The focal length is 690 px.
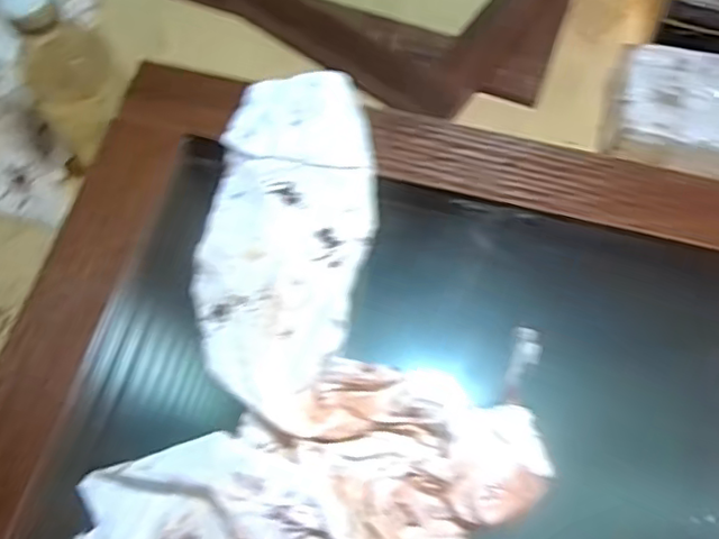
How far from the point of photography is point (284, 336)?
0.35m

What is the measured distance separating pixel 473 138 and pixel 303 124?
0.331ft

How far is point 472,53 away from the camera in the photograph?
0.67 metres

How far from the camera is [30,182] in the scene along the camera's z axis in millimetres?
646

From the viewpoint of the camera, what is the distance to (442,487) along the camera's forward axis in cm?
29.9

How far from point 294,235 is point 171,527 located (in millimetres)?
161

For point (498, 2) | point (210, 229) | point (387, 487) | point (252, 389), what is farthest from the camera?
point (498, 2)

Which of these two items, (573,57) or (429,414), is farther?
(573,57)

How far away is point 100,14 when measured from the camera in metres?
0.70

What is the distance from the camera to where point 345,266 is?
35.9 centimetres

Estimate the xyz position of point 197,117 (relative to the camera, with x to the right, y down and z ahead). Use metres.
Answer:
(-0.100, -0.093, 0.417)

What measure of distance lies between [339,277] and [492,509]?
13.1 cm

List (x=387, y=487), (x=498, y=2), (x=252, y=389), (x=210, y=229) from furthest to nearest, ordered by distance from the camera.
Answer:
(x=498, y=2)
(x=210, y=229)
(x=252, y=389)
(x=387, y=487)

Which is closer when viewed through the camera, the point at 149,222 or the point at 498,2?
the point at 149,222

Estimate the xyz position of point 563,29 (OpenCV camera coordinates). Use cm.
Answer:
(21.2, -25.0, 71.8)

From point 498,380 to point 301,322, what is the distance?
9.89 inches

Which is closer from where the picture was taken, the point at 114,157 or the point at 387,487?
the point at 387,487

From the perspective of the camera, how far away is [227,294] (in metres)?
0.36

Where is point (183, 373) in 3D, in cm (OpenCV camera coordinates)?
(-13.0, 7.6, 50.4)

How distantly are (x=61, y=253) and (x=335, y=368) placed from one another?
0.17m

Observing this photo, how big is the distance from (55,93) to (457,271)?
336 mm

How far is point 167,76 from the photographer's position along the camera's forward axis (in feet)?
1.38

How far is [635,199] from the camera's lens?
39.2 centimetres
